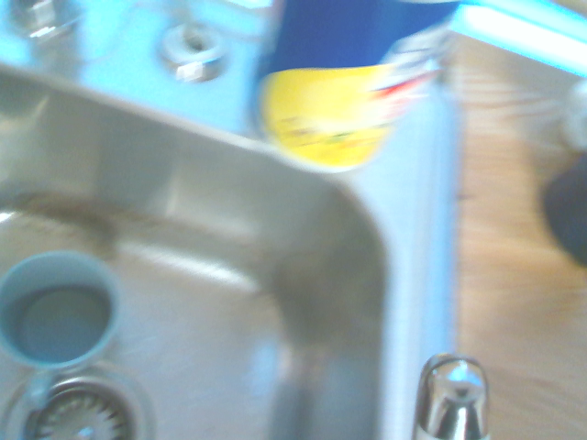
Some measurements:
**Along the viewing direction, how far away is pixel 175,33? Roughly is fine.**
40 cm

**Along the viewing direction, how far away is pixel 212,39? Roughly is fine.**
40 cm

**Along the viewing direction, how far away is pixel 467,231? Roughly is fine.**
40 cm

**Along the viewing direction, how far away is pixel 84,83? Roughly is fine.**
37 cm

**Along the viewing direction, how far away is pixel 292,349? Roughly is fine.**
51 cm

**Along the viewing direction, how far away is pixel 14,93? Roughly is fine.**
38 cm

